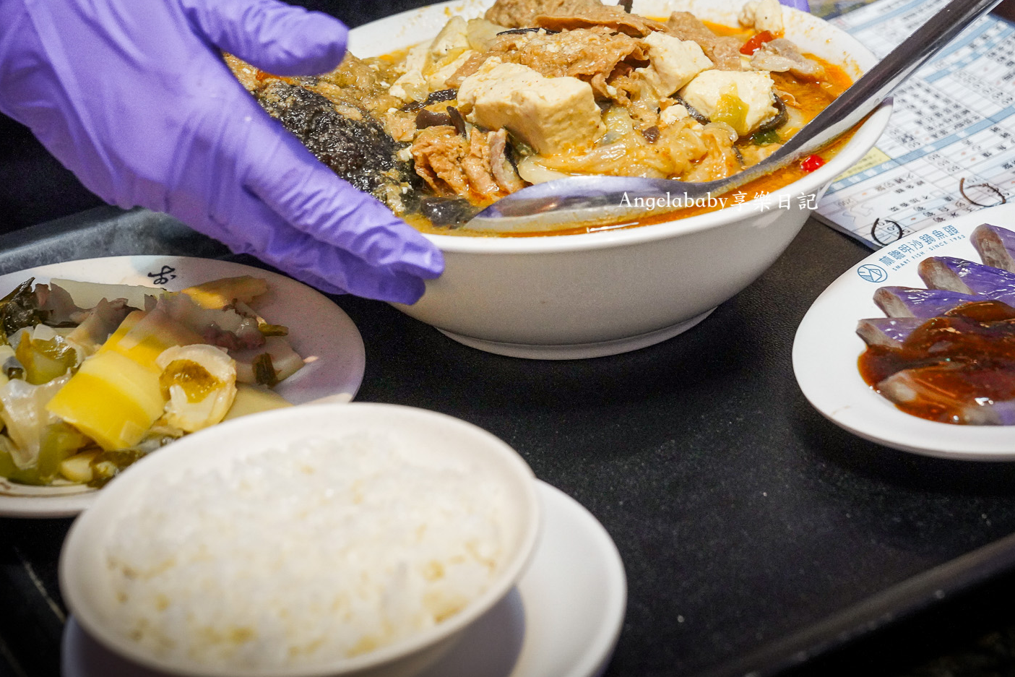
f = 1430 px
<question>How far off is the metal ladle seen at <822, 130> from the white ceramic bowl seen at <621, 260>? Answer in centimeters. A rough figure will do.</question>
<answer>9 centimeters</answer>
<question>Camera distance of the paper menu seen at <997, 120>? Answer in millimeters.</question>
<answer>569 millimeters</answer>
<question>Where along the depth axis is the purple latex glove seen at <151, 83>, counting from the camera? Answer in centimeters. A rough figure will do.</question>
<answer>42 centimeters</answer>
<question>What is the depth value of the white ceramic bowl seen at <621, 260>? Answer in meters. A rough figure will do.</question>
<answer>0.41 meters</answer>
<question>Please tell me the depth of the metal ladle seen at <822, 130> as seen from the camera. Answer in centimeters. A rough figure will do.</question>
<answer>45 centimeters</answer>
